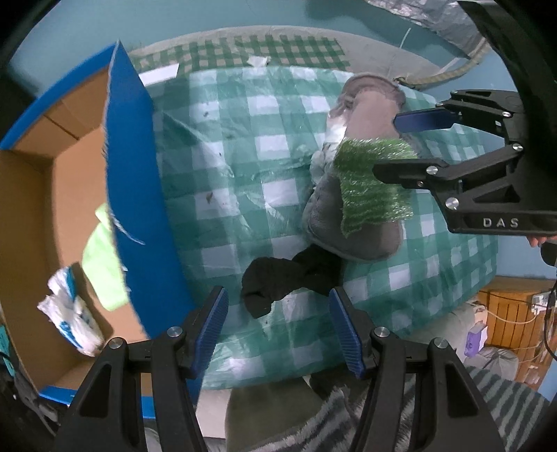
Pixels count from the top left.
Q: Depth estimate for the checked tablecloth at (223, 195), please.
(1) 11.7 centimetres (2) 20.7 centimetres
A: (2)
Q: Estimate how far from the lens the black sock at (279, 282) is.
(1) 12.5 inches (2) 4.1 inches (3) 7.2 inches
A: (3)
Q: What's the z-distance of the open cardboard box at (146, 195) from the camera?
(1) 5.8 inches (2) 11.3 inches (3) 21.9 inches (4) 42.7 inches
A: (1)
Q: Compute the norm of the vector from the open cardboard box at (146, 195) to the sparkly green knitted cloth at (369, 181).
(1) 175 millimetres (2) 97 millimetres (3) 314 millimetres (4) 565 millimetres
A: (1)
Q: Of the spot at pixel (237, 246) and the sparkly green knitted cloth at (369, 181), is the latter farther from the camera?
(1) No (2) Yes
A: (1)
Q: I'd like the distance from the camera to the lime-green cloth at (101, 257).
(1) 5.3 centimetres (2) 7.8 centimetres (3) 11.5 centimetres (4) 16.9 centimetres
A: (4)
